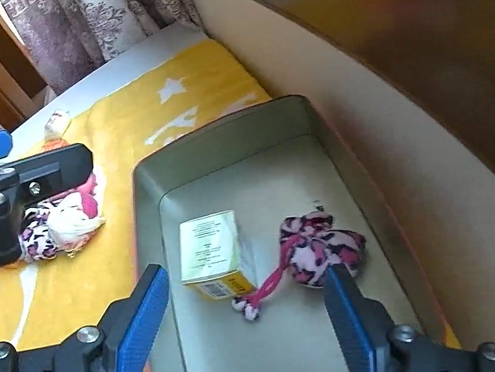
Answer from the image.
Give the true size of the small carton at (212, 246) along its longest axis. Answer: It measures roughly 6.5 cm.
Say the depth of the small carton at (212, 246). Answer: 22.6 cm or so.
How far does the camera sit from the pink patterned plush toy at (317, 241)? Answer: About 20.6 cm.
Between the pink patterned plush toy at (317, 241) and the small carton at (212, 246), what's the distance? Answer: Straight line: 7.4 cm.
